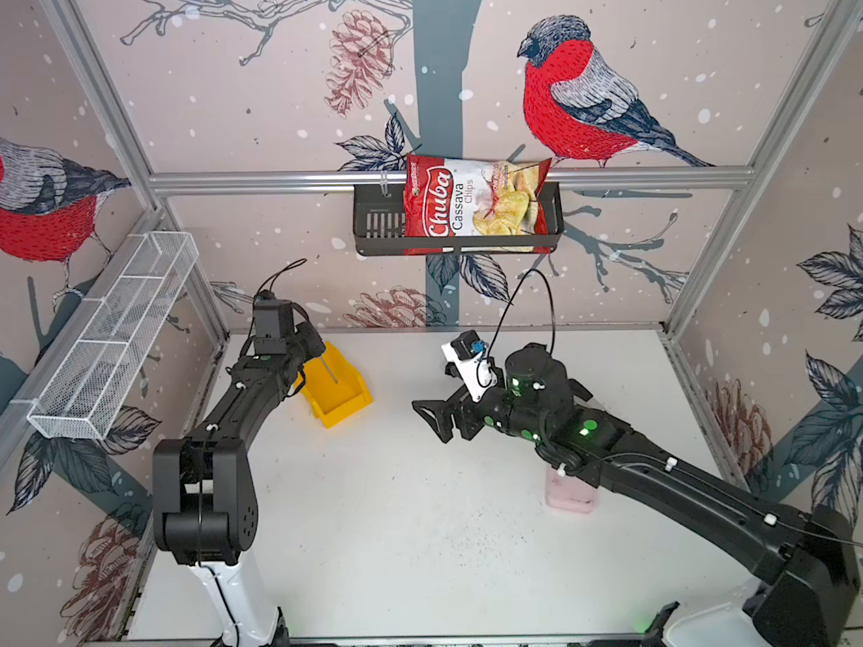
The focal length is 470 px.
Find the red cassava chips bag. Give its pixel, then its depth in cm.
(469, 197), 88.7 cm
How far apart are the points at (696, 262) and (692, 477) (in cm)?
81.0
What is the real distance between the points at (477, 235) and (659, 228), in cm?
46.2
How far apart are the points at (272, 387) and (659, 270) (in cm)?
96.4
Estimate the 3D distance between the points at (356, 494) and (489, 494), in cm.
26.6
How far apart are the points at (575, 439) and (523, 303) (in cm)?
71.9
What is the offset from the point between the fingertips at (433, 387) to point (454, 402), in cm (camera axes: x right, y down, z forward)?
2.7, 1.7, -9.2
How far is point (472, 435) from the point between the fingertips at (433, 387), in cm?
10.9
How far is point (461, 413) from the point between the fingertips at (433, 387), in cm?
11.1
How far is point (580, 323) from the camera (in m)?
1.28
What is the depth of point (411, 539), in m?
0.89
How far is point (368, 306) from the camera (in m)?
1.23
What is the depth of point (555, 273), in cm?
116.8
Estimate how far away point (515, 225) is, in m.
0.89
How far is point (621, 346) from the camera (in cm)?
120.5
